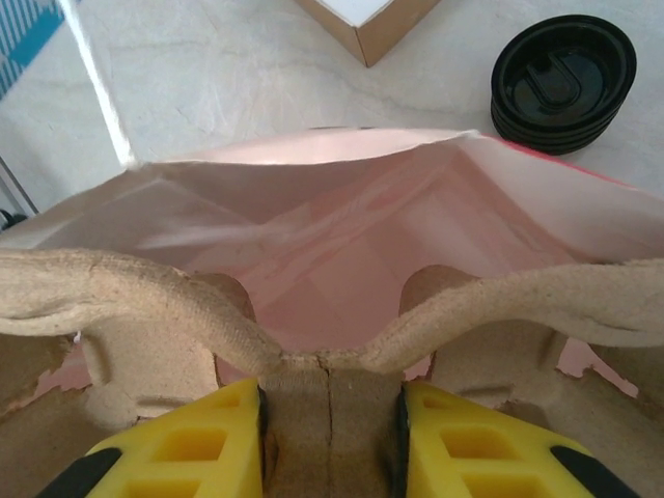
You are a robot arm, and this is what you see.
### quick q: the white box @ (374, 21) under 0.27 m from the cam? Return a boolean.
false

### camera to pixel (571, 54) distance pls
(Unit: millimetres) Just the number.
300

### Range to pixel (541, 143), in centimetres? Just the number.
30.2

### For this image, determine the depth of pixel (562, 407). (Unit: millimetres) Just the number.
105

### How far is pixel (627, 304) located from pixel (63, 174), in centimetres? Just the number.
56.4

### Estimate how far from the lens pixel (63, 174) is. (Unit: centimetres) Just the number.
48.7

